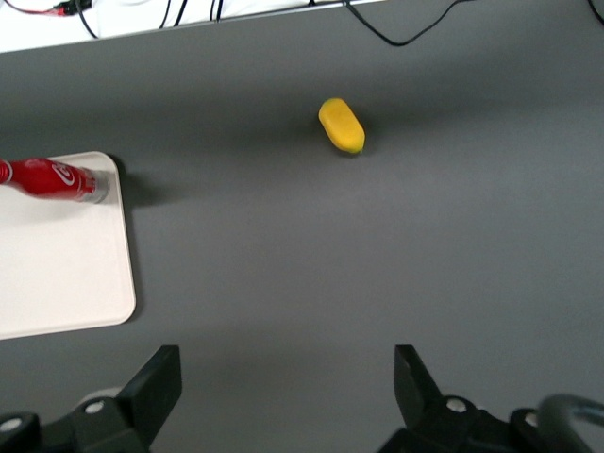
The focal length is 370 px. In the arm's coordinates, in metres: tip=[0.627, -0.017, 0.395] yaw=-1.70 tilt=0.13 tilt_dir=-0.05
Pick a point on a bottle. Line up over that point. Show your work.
Bottle: pixel (42, 178)
Going straight down, the gripper lands at: (305, 262)
Offset right in the image ≈ -0.308 m
Offset up in the image ≈ 0.118 m
Image right, in the arm's axes = (cos(yaw), sin(yaw)) = (cos(-1.70), sin(-1.70)) = (-0.129, -0.992)
Image up, in the arm's axes = (-sin(yaw), cos(yaw)) = (0.992, -0.129)
Move = offset right × image right + offset up × image up = -0.308 × (-0.129, -0.992) + 0.118 × (0.992, -0.129) = (0.157, 0.290) m
New position = tip + move = (0.627, -0.017) + (0.157, 0.290) = (0.784, 0.273) m
Distance to move = √(0.157² + 0.290²) = 0.330 m
Lined up to begin with (within 0.02 m)? 0.330 ≥ 0.02, so no
